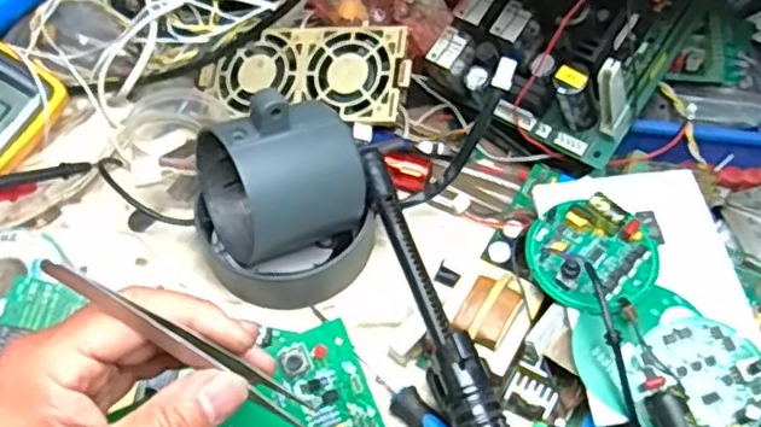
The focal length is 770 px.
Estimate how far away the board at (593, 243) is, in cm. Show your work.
Edge pixels: (524, 252), (658, 252)
Real span ≈ 7.4 cm
Apparent span = 658 − 524 = 134 px
Distance from the camera = focal length × real span ÷ apparent span = 770 × 7.4 ÷ 134 = 42.5 cm
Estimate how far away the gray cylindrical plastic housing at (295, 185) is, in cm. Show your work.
Edge pixels: (273, 89), (274, 309)
Real span ≈ 12.8 cm
Apparent span = √((274 − 273)² + (309 − 89)²) = 220 px
Distance from the camera = focal length × real span ÷ apparent span = 770 × 12.8 ÷ 220 = 44.8 cm
